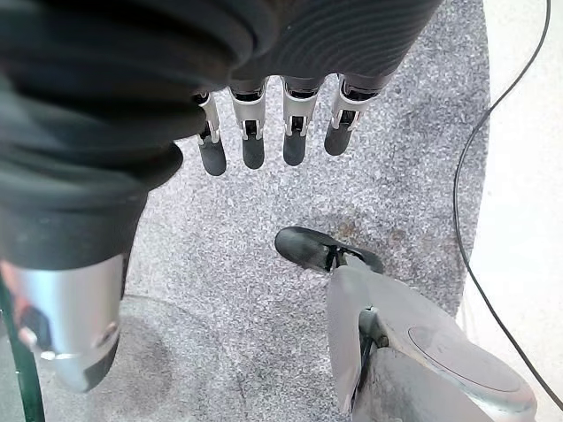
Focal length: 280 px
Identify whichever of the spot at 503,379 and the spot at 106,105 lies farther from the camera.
The spot at 503,379 is further.
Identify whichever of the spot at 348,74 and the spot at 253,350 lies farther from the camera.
The spot at 253,350 is further.
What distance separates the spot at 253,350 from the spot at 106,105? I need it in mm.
Just about 607 mm.
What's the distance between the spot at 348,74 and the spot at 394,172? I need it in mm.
Straight line: 498 mm.
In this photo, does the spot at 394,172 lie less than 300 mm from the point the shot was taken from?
no
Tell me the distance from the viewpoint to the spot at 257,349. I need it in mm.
About 565 mm.
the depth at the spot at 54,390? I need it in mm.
619 mm, roughly.
